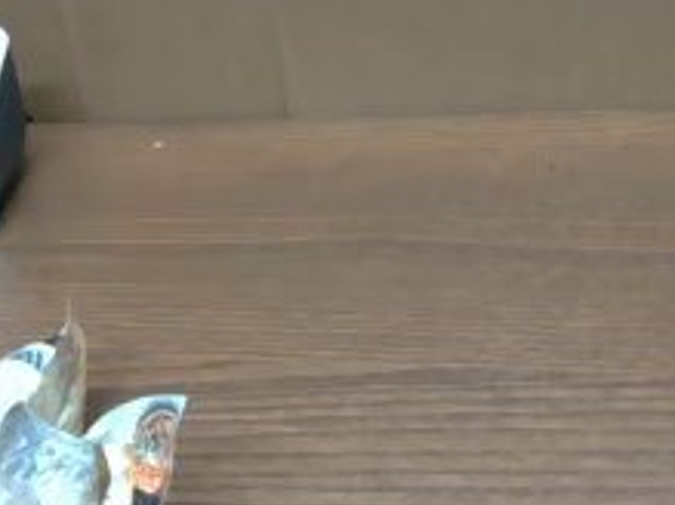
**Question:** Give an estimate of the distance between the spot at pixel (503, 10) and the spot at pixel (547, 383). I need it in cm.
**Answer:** 26.9 cm.

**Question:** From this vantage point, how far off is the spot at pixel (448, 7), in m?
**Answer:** 0.591 m.

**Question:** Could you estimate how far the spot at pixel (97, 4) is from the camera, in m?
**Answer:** 0.634 m.

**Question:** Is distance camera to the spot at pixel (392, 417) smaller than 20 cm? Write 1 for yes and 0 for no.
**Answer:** 0

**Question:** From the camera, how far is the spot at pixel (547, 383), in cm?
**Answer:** 40.0 cm.

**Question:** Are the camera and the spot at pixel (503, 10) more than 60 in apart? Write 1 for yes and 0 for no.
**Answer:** 0

